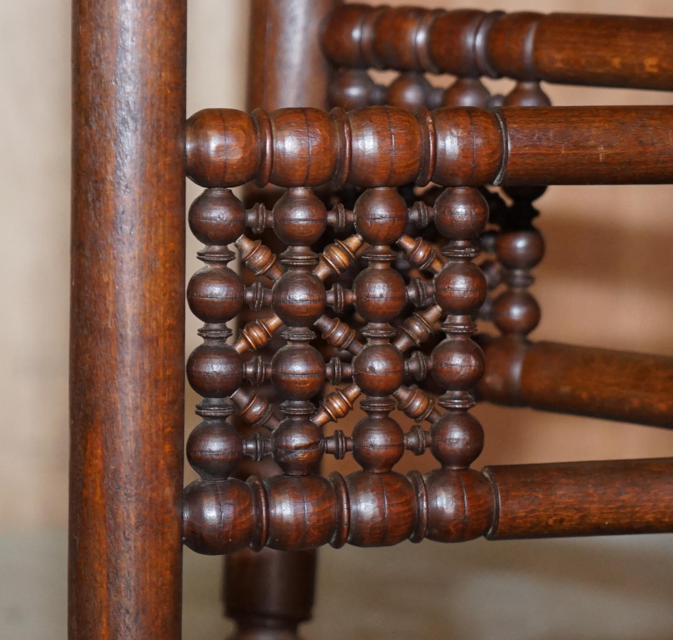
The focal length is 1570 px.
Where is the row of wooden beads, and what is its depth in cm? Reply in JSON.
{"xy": [336, 509], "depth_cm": 43.4}
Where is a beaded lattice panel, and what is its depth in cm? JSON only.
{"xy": [352, 373], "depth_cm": 44.1}
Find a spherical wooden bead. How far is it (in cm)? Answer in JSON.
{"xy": [221, 147], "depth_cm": 41.4}
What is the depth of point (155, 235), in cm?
41.1
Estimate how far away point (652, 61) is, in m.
0.52
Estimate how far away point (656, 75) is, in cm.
51.9
